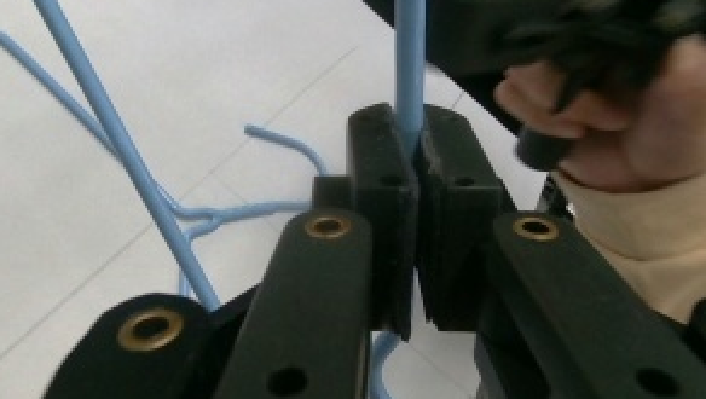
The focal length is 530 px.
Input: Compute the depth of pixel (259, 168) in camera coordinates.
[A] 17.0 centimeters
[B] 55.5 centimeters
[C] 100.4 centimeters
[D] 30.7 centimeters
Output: D
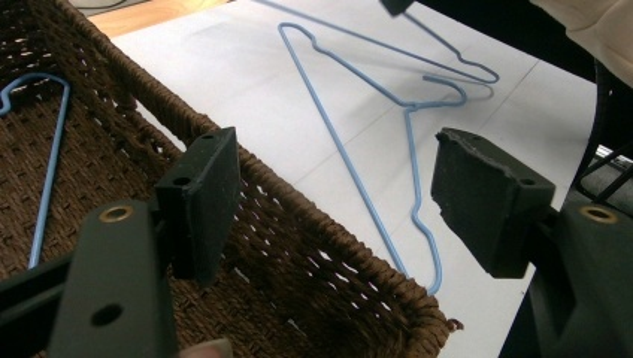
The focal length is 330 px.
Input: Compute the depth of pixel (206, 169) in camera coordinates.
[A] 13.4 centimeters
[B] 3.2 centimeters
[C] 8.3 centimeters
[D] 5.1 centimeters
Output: C
